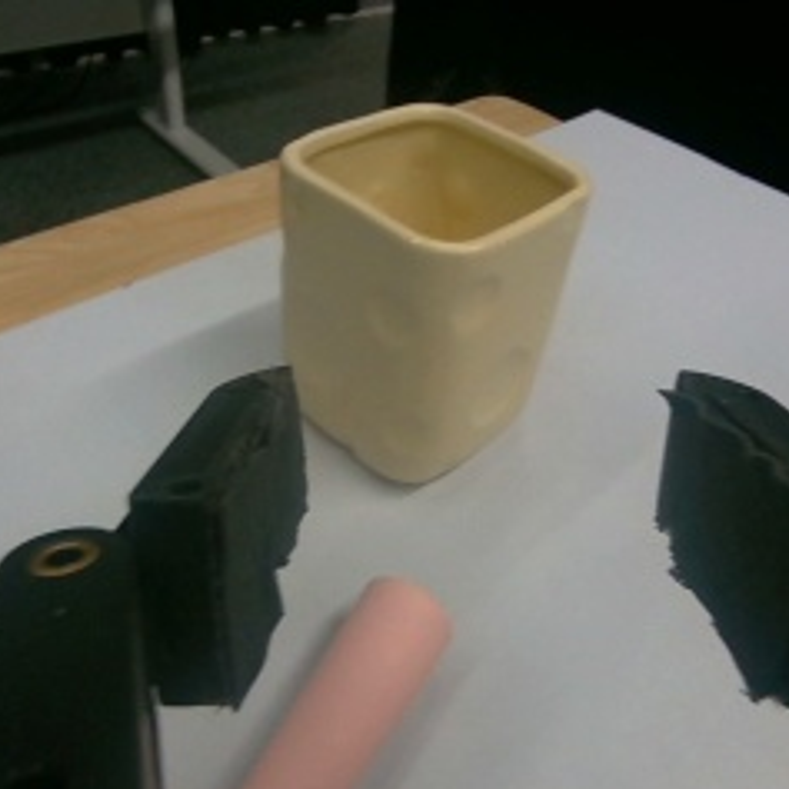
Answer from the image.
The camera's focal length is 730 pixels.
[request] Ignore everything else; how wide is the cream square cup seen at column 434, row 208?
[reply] 9.7 cm
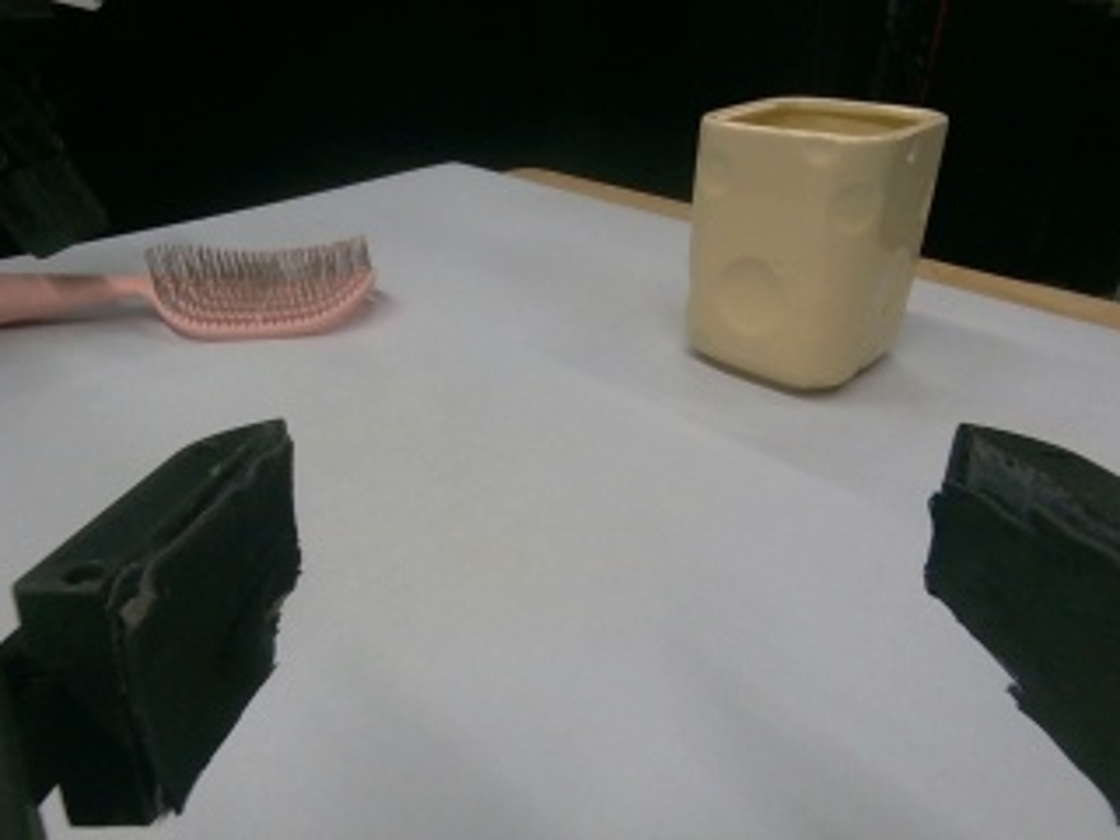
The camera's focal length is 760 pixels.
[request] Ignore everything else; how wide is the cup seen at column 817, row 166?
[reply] 9.5 cm
